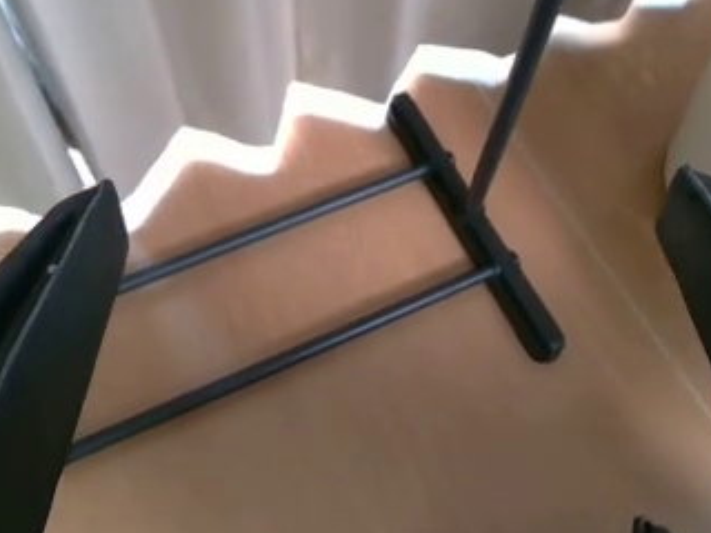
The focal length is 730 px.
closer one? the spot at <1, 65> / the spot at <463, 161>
The spot at <1, 65>
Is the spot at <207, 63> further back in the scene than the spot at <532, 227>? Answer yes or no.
No
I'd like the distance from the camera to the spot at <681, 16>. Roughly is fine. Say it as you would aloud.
One hundred sixteen centimetres
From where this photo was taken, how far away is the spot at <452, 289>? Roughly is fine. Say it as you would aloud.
Ninety centimetres
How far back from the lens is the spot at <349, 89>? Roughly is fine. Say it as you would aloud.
One hundred centimetres
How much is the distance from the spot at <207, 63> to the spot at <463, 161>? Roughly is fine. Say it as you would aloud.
Thirty-eight centimetres
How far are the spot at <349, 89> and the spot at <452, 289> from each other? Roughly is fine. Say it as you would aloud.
Thirty-two centimetres
